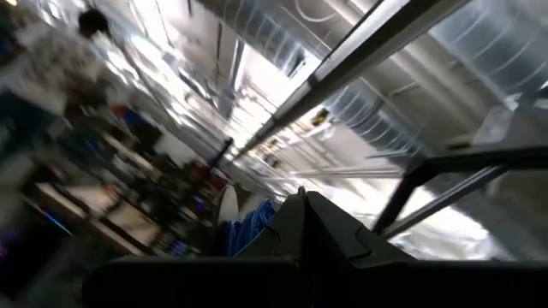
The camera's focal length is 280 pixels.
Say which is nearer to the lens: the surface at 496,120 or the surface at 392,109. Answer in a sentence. The surface at 496,120 is closest.
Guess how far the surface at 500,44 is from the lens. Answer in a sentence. I'd estimate 1.20 m.
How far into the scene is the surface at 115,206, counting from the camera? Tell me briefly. Roughly 2.29 m.
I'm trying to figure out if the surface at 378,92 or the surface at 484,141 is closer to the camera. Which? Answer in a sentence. The closer one is the surface at 484,141.
